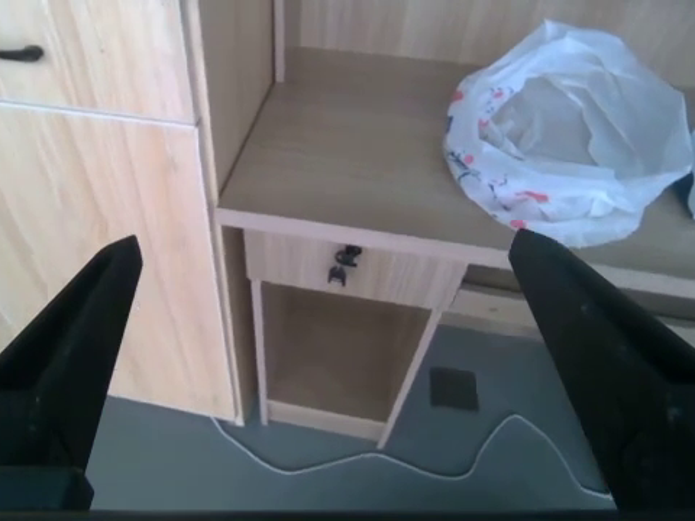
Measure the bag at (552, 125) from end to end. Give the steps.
Real size ~ 26.4 cm
Edge pixels: (486, 67), (645, 207)
Apparent size = sqrt((645 - 486)**2 + (207 - 67)**2) = 212 px
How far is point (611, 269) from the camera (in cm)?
54.0
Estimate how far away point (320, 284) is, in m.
0.664
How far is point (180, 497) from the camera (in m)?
1.004
